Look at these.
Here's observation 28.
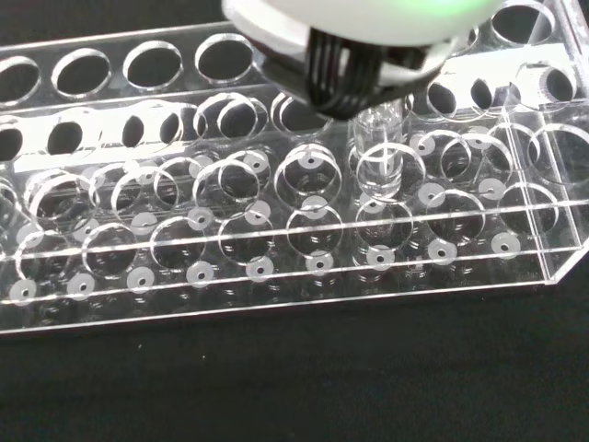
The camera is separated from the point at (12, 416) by 8.3 inches.
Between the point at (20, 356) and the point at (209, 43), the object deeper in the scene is the point at (20, 356).
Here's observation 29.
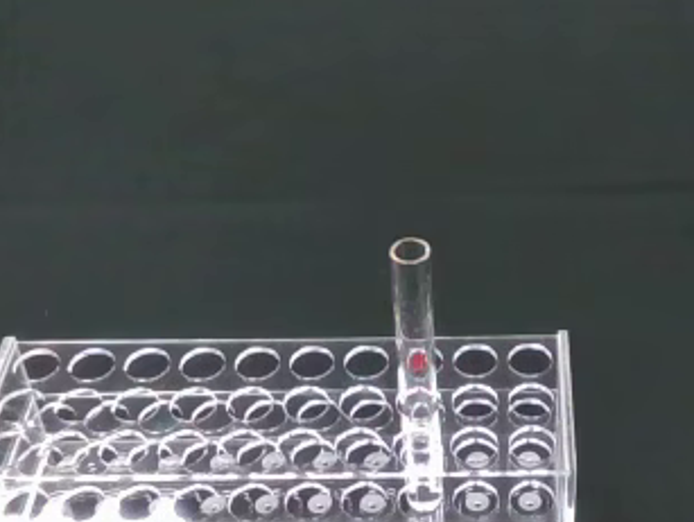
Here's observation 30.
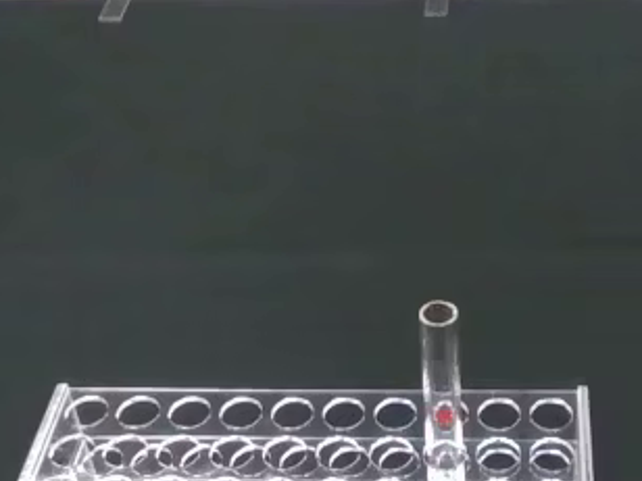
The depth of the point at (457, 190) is 32.9 inches.
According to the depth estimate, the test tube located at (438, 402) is 21.1 inches from the camera.
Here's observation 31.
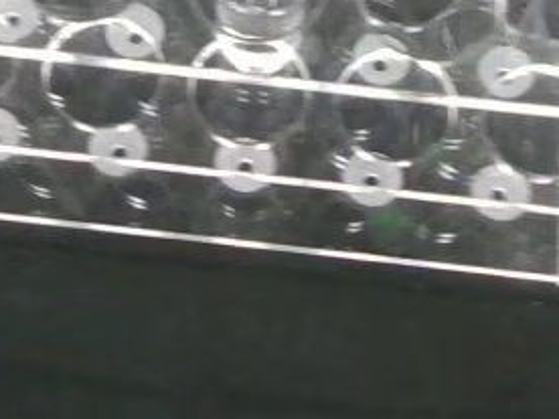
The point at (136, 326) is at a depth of 8.8 inches.
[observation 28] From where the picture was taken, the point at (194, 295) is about 8.8 inches away.
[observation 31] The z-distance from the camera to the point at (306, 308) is 9.0 inches.
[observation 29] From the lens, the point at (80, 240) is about 31.5 inches away.
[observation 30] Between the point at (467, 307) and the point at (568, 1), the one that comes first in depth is the point at (467, 307).
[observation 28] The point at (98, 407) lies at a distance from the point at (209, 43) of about 5.4 inches.
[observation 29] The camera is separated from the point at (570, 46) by 36.3 inches.
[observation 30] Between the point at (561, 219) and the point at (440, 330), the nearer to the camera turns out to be the point at (440, 330).
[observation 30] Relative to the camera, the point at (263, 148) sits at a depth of 35.2 inches.
